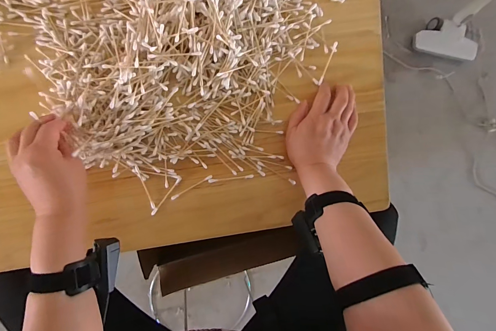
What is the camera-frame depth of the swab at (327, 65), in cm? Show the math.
Edges: (336, 41), (320, 84)
Physical size across the line of sight ≈ 7.6 cm
Size in pixels = √((336 - 320)² + (84 - 41)²) = 46 px
Focal length ≈ 280 px
Distance from the camera = focal length · physical size / size in pixels = 280 · 7.6 / 46 = 46.3 cm
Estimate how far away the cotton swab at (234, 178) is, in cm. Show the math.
Edges: (208, 181), (254, 176)
Physical size across the line of sight ≈ 7.6 cm
Size in pixels = √((254 - 208)² + (181 - 176)²) = 46 px
Distance from the camera = focal length · physical size / size in pixels = 280 · 7.6 / 46 = 46.3 cm
